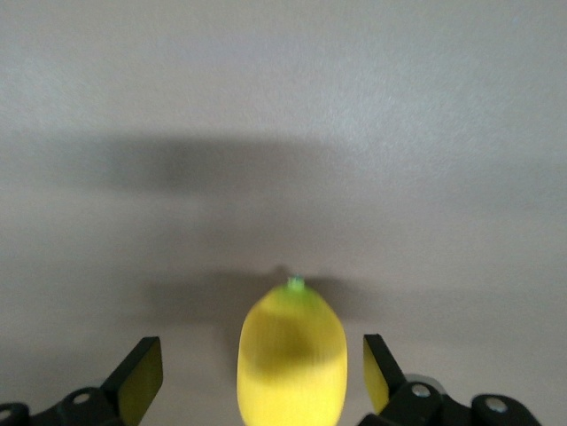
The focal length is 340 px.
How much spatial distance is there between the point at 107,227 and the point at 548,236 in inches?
10.28

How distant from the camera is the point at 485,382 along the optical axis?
0.219 meters

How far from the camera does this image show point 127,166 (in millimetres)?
197

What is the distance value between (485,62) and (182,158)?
0.567 ft

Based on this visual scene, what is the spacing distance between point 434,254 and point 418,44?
4.60 inches

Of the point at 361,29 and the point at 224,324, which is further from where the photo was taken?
the point at 224,324

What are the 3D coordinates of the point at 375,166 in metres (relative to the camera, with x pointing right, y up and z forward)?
(0.050, 0.027, 0.193)

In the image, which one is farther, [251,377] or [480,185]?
[480,185]

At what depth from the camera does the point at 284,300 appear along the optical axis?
17.5cm

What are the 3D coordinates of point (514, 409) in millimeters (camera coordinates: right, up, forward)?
(62, -53, 92)

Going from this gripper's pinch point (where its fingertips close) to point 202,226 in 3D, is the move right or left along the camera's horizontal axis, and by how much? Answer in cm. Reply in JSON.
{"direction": "left", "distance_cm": 3.9}

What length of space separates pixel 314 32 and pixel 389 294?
0.155 meters

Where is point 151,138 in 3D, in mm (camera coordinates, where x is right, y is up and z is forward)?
(-76, 43, 194)

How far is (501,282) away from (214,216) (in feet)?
0.580

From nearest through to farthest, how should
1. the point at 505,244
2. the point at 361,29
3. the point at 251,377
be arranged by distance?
the point at 251,377 < the point at 361,29 < the point at 505,244

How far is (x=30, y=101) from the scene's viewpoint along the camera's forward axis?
0.191 m

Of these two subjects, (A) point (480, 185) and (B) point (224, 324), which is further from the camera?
(B) point (224, 324)

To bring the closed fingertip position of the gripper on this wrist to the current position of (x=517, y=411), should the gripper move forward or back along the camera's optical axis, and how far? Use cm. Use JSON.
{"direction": "back", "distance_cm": 7.2}

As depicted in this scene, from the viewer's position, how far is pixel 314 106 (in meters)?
0.187

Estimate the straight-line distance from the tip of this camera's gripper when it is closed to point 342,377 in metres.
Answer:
0.043

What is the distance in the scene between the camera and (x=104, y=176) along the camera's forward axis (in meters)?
0.199

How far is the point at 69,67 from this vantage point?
187 millimetres

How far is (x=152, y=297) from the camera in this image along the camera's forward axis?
214mm

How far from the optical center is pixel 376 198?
0.646 feet

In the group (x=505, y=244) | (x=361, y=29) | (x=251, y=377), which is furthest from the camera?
(x=505, y=244)

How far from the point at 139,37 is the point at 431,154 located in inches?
6.75

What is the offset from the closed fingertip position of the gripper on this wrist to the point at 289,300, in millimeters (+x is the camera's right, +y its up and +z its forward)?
(13, 16, 11)
